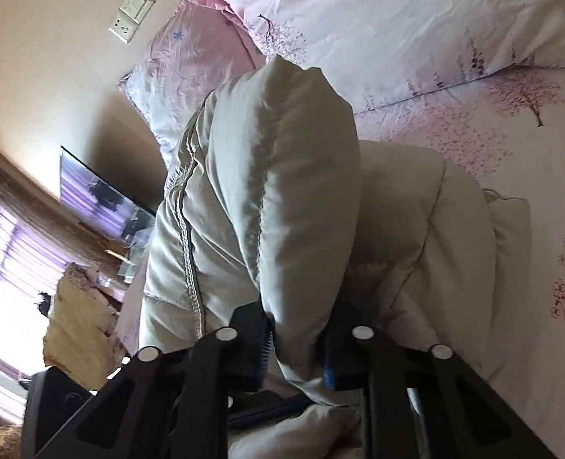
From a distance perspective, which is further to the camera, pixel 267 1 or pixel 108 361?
pixel 108 361

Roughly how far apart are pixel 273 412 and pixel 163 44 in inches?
24.40

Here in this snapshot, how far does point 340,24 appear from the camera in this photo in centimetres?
25.2

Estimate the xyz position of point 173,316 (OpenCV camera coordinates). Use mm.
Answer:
(-68, 54, 148)

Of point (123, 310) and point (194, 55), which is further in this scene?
point (123, 310)

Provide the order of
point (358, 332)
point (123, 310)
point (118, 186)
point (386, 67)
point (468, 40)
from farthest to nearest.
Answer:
point (118, 186)
point (123, 310)
point (386, 67)
point (468, 40)
point (358, 332)

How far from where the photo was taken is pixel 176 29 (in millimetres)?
380

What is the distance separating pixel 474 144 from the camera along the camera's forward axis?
0.693 ft

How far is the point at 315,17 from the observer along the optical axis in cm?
26.2

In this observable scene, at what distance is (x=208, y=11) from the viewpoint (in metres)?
0.352

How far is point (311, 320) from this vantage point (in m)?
0.085

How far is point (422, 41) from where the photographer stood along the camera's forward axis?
213 mm

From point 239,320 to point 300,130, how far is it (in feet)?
0.225

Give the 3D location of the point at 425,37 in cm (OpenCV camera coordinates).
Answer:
(16.3, -22.1, 20.6)

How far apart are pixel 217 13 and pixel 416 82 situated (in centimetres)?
38.3

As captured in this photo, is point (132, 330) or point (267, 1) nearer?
point (267, 1)

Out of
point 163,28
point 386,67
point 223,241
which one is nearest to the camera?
point 223,241

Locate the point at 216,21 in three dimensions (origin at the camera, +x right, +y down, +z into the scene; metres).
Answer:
(-0.132, -0.393, 0.369)

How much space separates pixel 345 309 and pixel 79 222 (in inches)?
109.17

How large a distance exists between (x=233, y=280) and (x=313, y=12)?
343 millimetres

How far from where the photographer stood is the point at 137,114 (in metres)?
0.735

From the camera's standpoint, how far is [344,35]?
263 mm

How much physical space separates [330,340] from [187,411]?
1.93 inches
